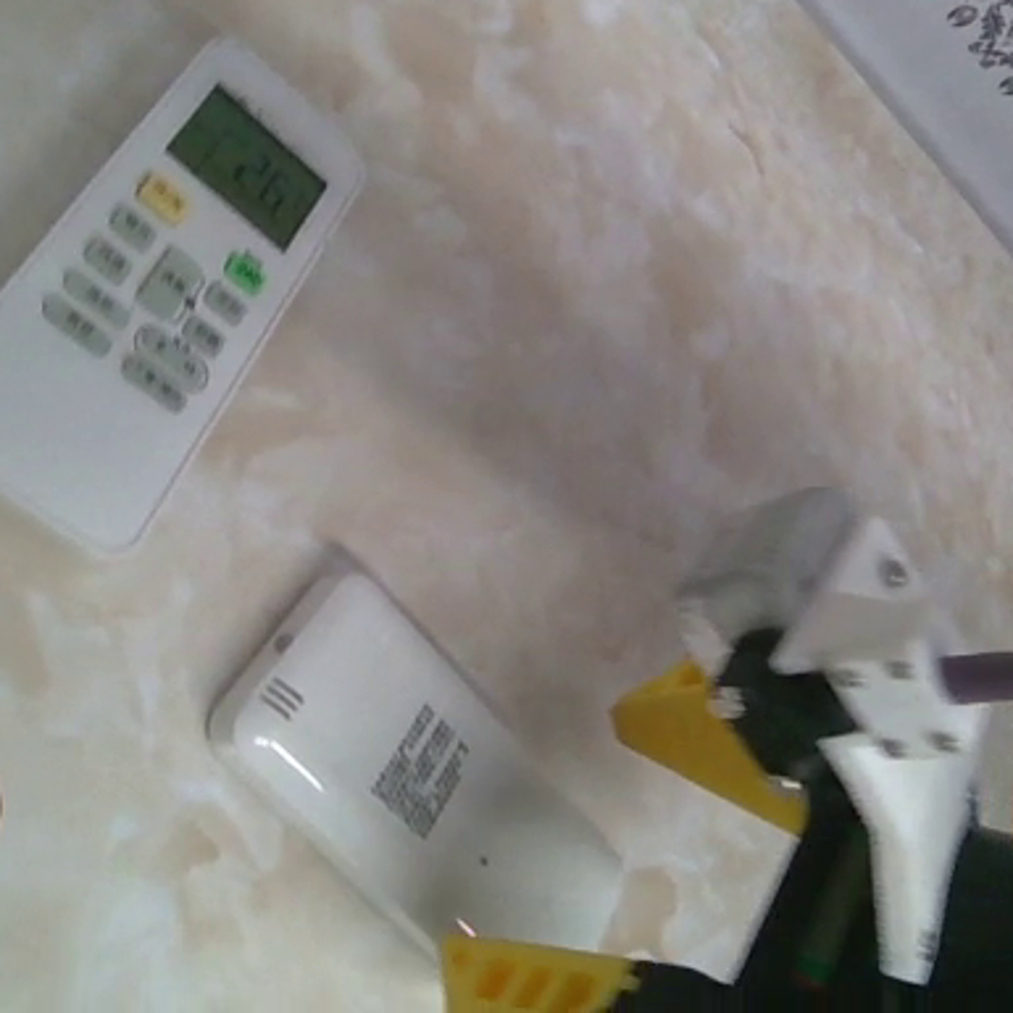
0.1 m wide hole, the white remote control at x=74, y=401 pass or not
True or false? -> true
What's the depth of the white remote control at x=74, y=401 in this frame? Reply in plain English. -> Roughly 0.220 m from the viewpoint.
